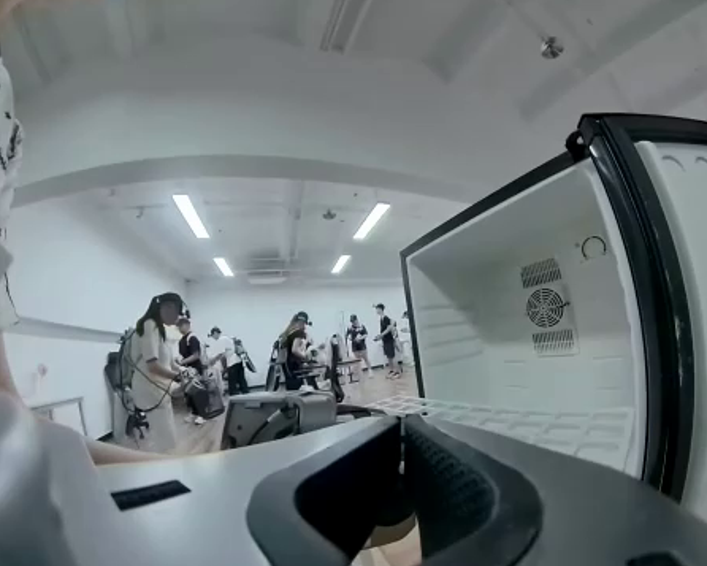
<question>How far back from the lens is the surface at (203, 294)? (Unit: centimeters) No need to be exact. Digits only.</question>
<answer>520</answer>
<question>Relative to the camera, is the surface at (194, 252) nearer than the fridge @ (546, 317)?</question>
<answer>No</answer>
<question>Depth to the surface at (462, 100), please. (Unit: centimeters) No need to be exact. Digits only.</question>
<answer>201</answer>
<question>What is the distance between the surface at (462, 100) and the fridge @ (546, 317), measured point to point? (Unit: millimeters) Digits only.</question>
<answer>2679</answer>
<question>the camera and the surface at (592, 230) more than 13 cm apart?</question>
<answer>Yes</answer>
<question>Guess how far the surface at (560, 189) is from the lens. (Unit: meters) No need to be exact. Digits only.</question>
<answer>0.22</answer>
